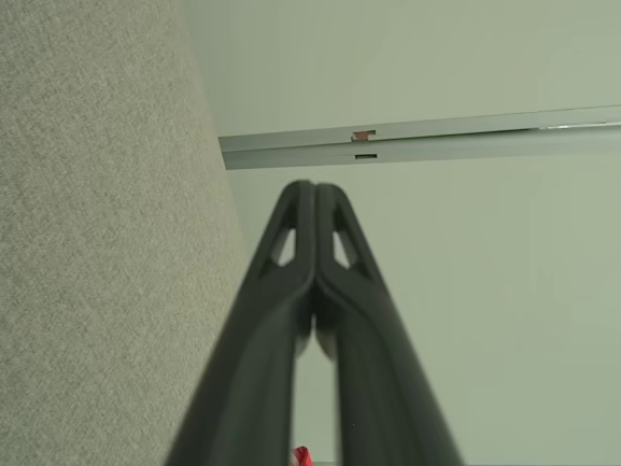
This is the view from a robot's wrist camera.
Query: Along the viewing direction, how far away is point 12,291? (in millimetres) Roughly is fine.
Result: 184
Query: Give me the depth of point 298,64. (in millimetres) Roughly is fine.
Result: 682
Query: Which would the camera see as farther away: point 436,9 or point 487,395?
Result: point 487,395
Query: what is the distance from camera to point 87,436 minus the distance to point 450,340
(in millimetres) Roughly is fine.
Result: -814
